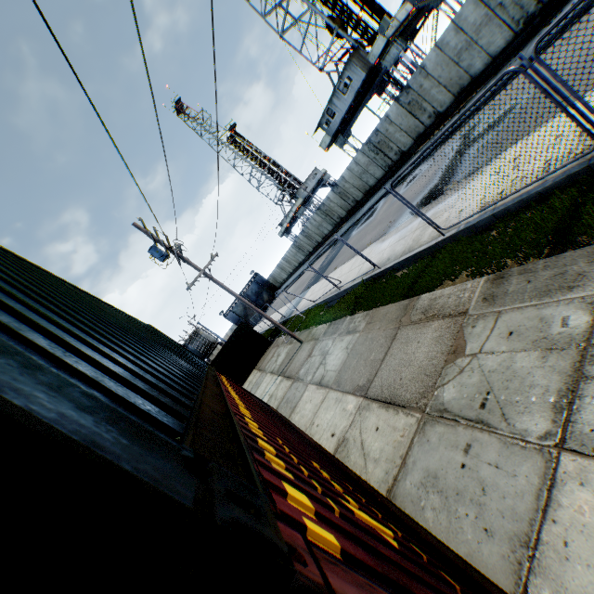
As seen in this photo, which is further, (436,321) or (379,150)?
(379,150)

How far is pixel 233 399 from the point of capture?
4.48 metres

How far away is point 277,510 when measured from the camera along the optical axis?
1.02 metres

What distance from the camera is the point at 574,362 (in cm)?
333

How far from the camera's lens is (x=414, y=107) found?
1912 centimetres

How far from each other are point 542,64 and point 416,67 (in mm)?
22215

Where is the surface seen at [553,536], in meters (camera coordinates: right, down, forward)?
(2.24, 2.09, 2.59)

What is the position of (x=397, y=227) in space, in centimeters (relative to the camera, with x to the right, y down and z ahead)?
(447, -307, 1317)

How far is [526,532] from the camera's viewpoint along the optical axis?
109 inches

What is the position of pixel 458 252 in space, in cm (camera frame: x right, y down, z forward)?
(400, -109, 733)

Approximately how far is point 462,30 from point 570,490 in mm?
20327

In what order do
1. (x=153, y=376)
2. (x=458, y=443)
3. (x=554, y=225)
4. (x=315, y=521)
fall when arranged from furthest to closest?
(x=554, y=225) → (x=458, y=443) → (x=153, y=376) → (x=315, y=521)

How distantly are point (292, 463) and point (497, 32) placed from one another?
68.4ft

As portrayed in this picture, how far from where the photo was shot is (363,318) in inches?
387

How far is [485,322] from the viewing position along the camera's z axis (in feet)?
16.1

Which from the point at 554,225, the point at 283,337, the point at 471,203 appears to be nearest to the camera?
the point at 554,225

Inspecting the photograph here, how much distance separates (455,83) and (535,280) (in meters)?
17.9

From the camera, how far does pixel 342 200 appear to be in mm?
30156

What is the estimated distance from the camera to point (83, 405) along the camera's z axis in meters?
0.58

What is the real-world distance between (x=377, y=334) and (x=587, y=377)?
5.12 m

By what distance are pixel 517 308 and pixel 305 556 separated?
5085 millimetres

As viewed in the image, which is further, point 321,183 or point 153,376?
point 321,183

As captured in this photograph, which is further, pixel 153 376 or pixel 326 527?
pixel 153 376
